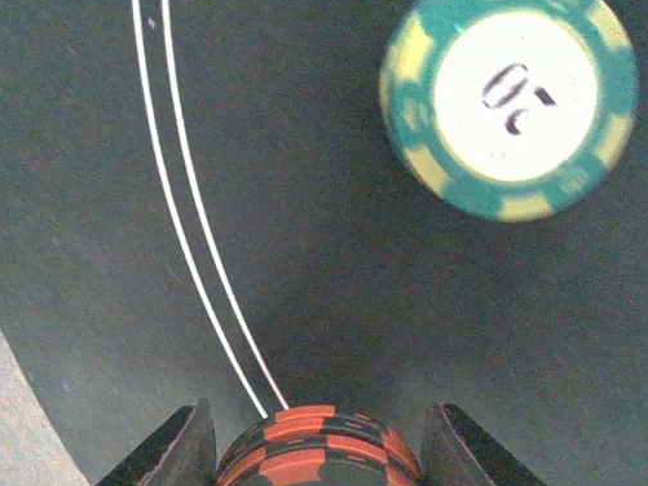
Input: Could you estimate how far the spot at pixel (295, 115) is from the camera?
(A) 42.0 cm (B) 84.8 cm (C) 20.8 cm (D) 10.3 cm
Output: D
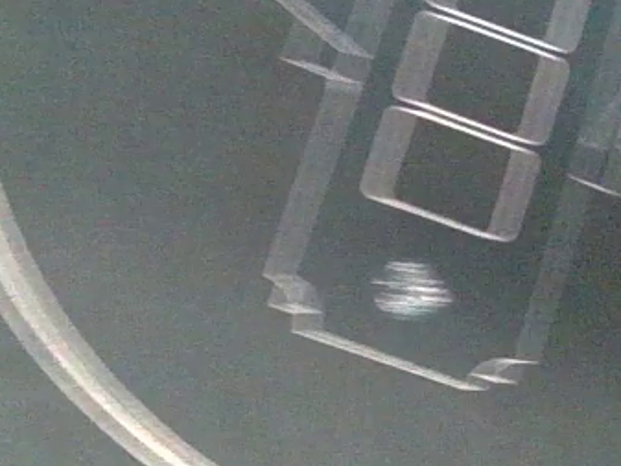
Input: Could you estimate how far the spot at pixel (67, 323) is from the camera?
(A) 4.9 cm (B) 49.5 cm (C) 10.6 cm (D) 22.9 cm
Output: D
